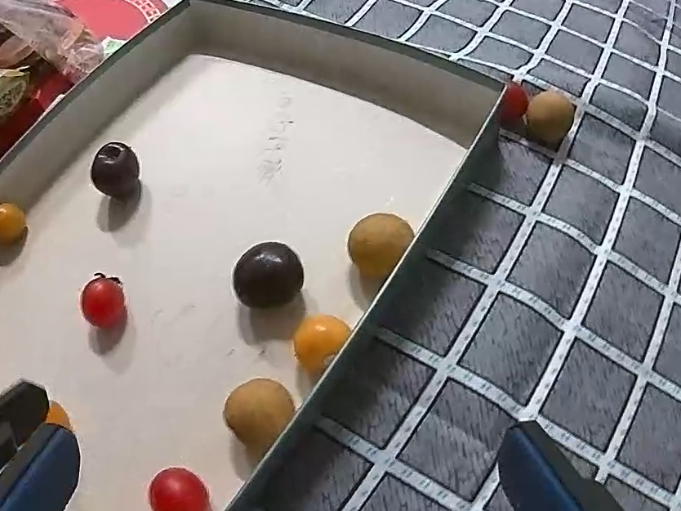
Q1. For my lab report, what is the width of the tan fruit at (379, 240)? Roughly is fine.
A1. 2 cm.

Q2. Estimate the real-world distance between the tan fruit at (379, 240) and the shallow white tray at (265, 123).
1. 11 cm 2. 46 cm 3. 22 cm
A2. 1.

